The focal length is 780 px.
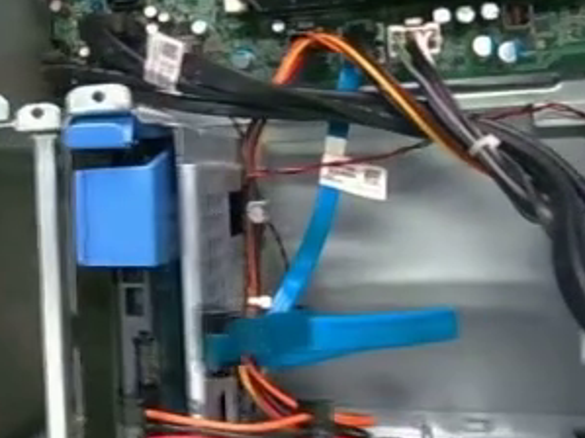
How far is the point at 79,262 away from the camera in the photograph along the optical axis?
0.668 ft

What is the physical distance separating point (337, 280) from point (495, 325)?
0.068 m

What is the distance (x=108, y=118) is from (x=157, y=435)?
0.084m

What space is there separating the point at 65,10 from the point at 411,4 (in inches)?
5.95

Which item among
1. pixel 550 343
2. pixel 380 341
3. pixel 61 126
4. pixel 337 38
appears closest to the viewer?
pixel 61 126

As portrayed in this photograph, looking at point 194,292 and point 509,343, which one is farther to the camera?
point 509,343

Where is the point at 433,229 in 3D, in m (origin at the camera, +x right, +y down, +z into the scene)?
(0.059, 0.004, 0.349)

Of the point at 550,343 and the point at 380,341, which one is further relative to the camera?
the point at 550,343

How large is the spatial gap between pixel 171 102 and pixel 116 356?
10.9 cm

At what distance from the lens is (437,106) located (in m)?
0.273

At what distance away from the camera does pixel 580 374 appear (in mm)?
343

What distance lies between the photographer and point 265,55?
33.3 cm

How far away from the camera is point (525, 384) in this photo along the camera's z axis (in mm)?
347

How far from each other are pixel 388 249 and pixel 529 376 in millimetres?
78

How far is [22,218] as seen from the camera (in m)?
0.318

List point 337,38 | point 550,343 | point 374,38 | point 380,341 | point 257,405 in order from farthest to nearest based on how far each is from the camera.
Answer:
point 550,343, point 374,38, point 337,38, point 257,405, point 380,341

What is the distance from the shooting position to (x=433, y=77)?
0.913 ft

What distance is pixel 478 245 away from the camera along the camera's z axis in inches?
13.64

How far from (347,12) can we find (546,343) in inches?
6.32

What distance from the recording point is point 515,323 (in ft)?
1.134

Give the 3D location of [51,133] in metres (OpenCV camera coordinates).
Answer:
(-0.065, -0.023, 0.204)

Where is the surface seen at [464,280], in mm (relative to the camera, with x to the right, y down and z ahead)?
(72, 26, 348)

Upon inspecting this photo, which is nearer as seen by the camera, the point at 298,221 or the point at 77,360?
the point at 77,360
